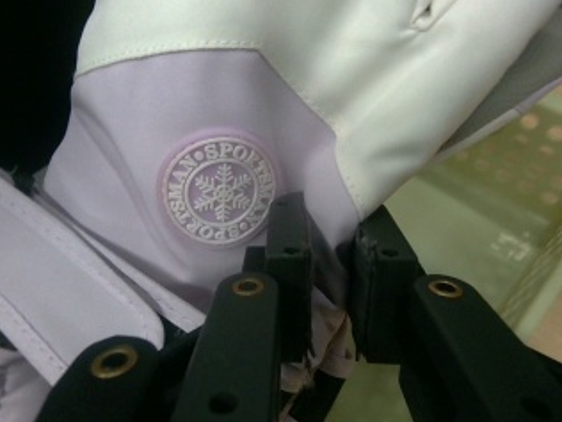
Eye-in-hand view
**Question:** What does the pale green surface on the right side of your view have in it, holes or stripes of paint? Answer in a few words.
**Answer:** Rows of holes

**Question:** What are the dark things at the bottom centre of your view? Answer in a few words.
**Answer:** My gripper's fingers

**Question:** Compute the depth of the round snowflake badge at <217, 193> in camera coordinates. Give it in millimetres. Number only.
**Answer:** 89

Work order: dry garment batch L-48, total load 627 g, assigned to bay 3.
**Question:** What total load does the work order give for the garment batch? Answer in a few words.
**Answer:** 627 g

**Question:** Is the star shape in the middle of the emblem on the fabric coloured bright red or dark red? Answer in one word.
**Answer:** White

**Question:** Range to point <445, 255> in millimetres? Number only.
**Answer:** 251

